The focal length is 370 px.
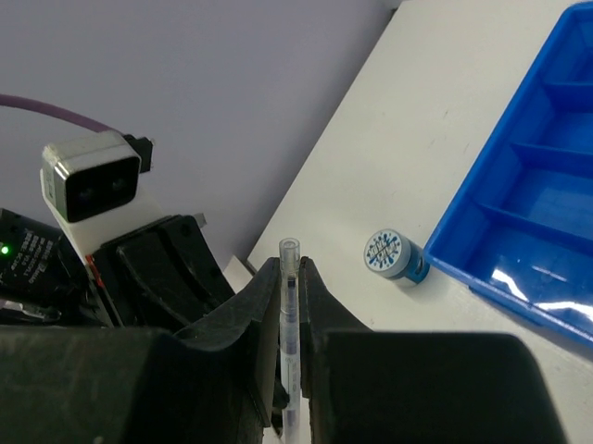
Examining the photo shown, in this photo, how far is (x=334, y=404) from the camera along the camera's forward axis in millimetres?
30

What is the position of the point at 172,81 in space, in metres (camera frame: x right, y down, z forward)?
(-0.255, -0.267, 0.699)

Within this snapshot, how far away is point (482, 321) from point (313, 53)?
66.7cm

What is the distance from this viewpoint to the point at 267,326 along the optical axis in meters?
0.080

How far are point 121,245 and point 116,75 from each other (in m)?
0.579

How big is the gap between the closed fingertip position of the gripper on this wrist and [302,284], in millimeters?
38

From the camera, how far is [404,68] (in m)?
0.725

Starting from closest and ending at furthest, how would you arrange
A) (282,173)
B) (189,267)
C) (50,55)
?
(189,267) → (50,55) → (282,173)

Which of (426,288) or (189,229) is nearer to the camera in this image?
(189,229)

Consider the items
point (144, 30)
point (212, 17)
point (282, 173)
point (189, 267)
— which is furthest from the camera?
point (282, 173)

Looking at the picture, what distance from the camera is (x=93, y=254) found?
0.648 ft

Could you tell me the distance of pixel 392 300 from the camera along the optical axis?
53.0 centimetres

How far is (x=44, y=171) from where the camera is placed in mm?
187

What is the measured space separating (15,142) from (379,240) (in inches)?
24.49

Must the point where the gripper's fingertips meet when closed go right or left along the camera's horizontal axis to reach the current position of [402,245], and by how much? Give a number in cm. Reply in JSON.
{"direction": "right", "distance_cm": 13.3}

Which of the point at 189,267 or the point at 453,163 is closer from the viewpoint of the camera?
the point at 189,267

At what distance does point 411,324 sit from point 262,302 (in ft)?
1.459

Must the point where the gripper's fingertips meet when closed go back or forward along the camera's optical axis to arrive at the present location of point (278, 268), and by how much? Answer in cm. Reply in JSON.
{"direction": "back", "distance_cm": 2.0}

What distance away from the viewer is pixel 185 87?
2.343 ft

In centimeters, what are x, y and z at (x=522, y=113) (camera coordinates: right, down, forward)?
(25.6, -12.5, 42.4)

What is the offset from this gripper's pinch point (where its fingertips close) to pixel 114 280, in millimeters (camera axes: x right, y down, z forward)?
(-101, 15, 54)

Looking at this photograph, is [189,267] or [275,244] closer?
[189,267]

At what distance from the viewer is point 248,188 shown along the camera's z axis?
85.0cm

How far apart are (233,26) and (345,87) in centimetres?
30.1

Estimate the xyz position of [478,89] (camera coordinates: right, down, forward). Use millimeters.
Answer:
(276, -207, 572)

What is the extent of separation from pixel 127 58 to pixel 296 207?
0.430 metres

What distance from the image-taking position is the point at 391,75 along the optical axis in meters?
0.747
